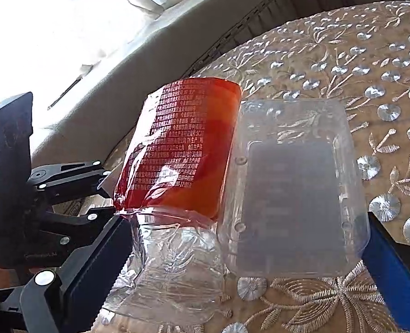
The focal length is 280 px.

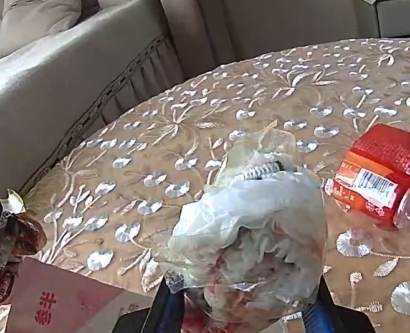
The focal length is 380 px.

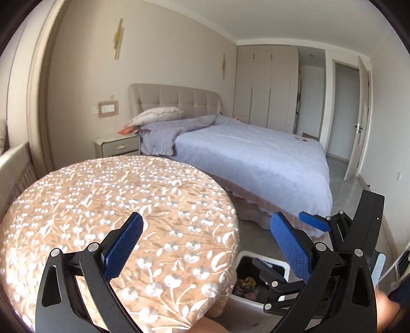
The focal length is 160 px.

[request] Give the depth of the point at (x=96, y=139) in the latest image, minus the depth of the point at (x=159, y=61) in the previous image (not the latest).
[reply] 14.6 inches
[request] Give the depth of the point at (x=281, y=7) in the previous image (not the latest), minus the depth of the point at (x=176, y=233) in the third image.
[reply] 52.0 inches
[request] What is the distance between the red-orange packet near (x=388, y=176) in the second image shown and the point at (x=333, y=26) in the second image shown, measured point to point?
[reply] 63.8 inches
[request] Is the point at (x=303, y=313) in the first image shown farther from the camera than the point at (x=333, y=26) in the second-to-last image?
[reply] no
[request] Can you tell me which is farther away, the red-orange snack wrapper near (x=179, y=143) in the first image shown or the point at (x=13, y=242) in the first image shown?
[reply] the point at (x=13, y=242) in the first image shown
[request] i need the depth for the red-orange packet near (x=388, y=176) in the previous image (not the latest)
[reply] 8.5 inches
